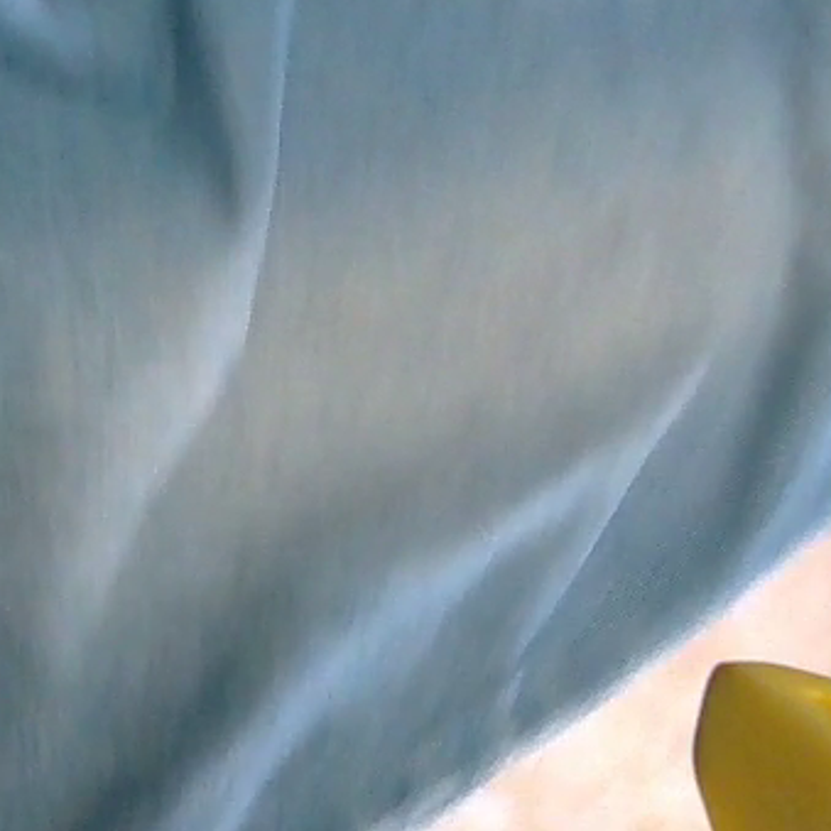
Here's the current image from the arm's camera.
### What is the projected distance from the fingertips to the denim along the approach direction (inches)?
5.9 in.

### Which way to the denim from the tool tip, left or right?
Left.

